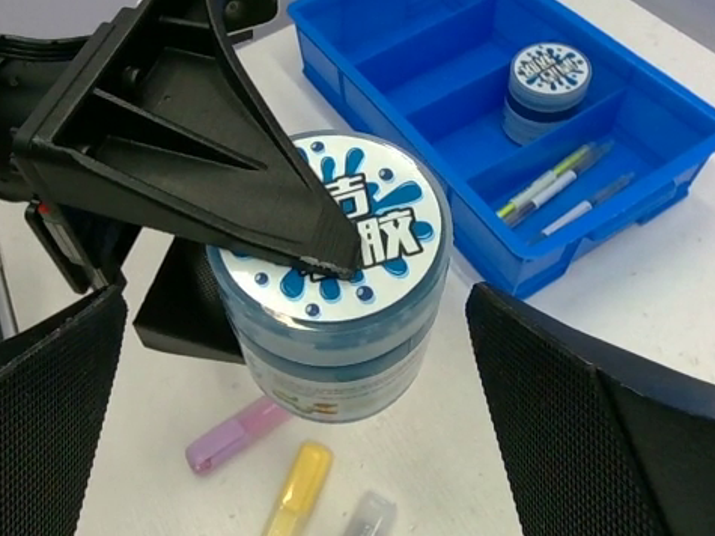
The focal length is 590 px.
Prompt: Figure out the distance from the fingertips to the purple marker at 261,416.
Response: The gap is 30.9 centimetres.

Prompt: Am I, at my fingertips, closer than 69 centimetres to the yellow marker at 310,469?
Response: yes

